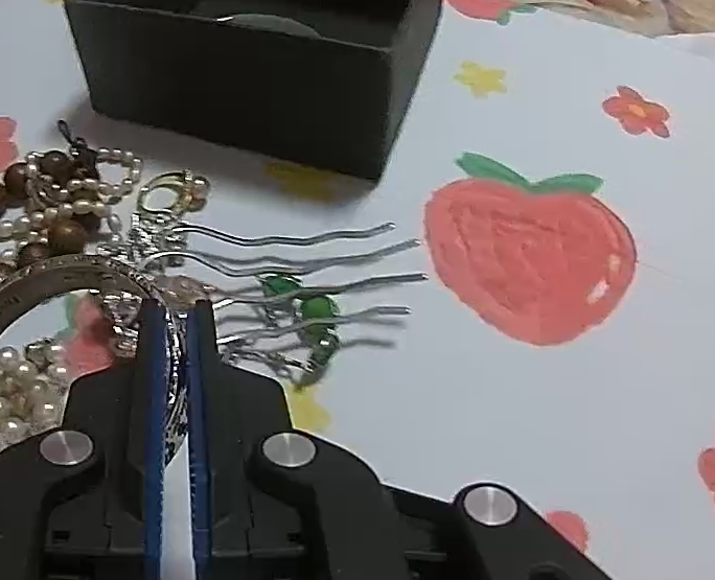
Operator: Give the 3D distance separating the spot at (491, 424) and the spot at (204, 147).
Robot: 15.0 centimetres
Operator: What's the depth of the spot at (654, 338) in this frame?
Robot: 20.1 centimetres
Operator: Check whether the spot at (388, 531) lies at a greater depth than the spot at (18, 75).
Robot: no
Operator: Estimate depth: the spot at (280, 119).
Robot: 22.4 centimetres
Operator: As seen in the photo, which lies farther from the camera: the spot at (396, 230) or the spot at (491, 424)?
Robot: the spot at (396, 230)
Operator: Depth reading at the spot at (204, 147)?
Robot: 24.2 centimetres
